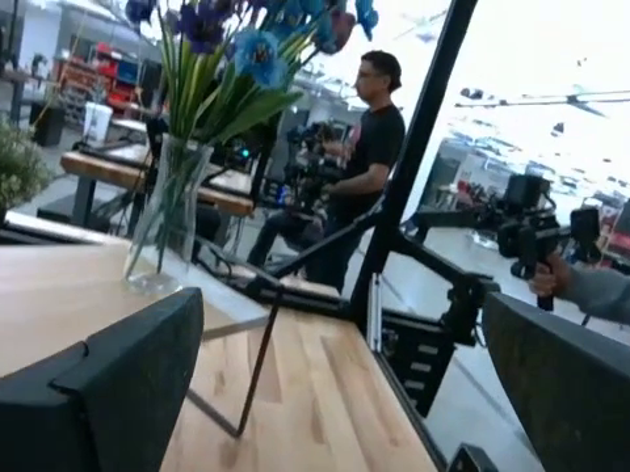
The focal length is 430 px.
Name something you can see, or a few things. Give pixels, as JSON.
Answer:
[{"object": "person", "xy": [368, 144]}]

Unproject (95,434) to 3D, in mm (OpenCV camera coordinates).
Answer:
(-33, 29, 62)

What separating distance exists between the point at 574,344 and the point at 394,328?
848 mm

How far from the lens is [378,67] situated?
2.13 m

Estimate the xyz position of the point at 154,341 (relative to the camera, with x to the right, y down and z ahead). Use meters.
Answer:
(-0.030, 0.020, 0.078)

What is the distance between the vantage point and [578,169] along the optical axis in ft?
13.11

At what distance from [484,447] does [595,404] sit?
2445mm

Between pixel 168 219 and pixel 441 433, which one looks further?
pixel 441 433

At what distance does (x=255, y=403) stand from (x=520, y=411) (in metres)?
0.48

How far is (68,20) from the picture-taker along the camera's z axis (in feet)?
15.21

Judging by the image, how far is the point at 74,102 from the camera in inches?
191.02

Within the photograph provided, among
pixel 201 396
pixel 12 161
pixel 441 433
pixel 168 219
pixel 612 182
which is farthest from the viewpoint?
pixel 612 182

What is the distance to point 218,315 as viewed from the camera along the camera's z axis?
393mm

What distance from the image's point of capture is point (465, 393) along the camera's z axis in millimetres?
2627

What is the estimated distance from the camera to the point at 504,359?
9.8 centimetres

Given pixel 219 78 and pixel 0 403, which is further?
pixel 219 78

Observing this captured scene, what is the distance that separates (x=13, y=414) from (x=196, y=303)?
0.06m

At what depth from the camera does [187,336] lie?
0.09 meters
